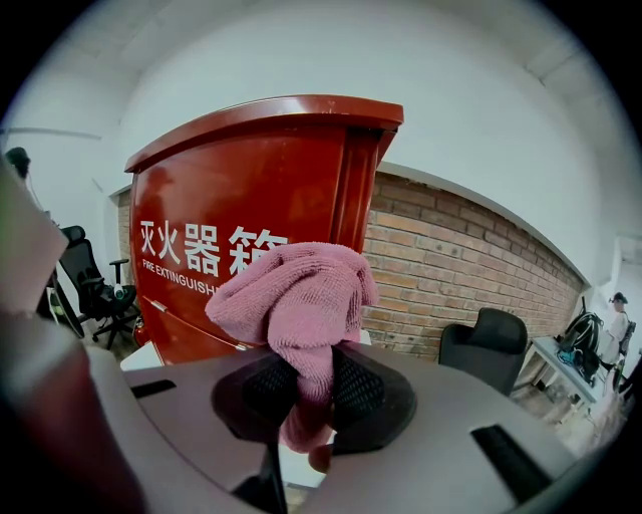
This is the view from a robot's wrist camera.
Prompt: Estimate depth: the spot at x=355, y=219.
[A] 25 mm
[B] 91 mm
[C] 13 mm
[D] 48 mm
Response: [B] 91 mm

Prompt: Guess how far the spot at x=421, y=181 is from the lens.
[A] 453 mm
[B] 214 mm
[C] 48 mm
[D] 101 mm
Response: [A] 453 mm

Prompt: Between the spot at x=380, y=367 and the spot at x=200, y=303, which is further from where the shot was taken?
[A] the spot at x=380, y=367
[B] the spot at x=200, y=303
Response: [B] the spot at x=200, y=303

